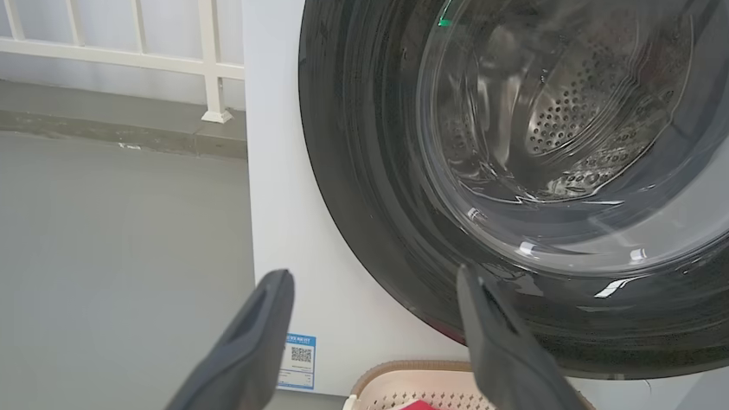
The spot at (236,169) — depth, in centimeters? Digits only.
117

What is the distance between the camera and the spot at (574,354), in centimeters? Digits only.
40

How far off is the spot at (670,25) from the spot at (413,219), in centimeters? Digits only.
28

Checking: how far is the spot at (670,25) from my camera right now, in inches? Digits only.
14

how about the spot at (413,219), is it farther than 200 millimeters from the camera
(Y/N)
Y

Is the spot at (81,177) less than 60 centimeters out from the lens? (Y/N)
N

